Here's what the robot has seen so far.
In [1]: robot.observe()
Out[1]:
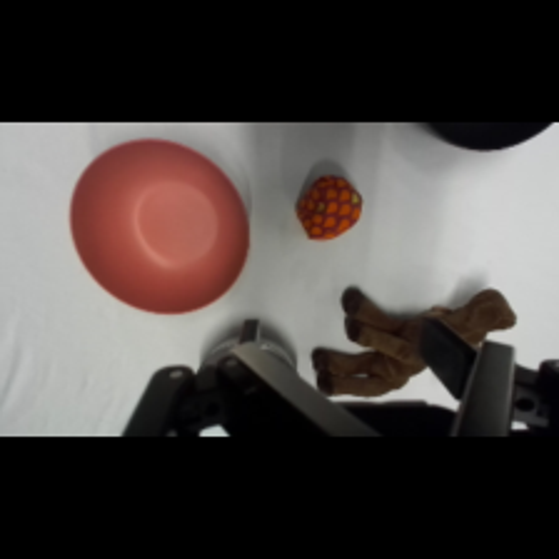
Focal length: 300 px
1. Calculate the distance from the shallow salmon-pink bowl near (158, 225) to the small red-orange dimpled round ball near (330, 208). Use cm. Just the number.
19.9
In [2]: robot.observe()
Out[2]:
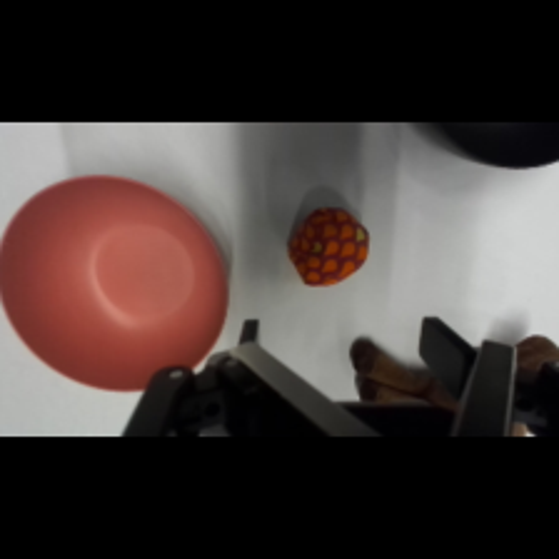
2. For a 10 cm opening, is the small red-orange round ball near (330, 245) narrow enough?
yep
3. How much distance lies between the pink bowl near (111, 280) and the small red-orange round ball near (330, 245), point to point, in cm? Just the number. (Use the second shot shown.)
21.0
